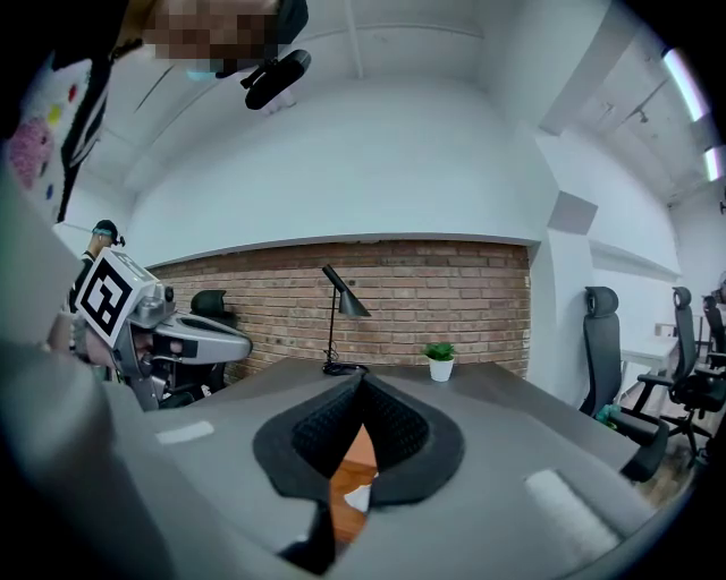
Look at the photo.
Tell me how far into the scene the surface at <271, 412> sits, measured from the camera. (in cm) Roughly 42.0 centimetres from the viewpoint.
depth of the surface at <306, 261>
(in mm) 1011 millimetres from the camera.
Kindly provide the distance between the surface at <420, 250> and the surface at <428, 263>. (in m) They're about 0.082 metres apart.
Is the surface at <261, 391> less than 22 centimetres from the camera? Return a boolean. False
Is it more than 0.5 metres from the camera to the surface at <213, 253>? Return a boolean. True
